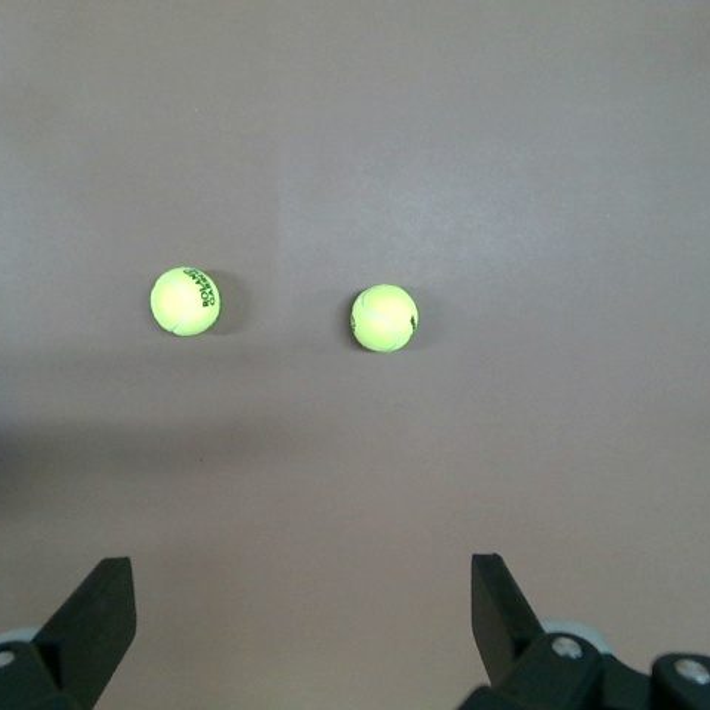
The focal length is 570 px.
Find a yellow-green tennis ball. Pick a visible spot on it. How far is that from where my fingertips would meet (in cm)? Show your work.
Where the fingertips would meet: pixel (303, 565), depth ≈ 16.4 cm
Yellow-green tennis ball: pixel (385, 317), depth ≈ 56.1 cm
Ahead = object depth − fingertip depth = 56.1 − 16.4 = 39.7 cm
Right of the fingertips ≈ 5.4 cm
Down from the fingertips ≈ -9.9 cm
Straight-line distance = √(ahead² + right² + down²) = √(39.7² + 5.4² + (-9.9)²) = 41.3 cm
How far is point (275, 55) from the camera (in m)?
0.578
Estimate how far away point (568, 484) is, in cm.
64.8
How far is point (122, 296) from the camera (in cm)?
61.0
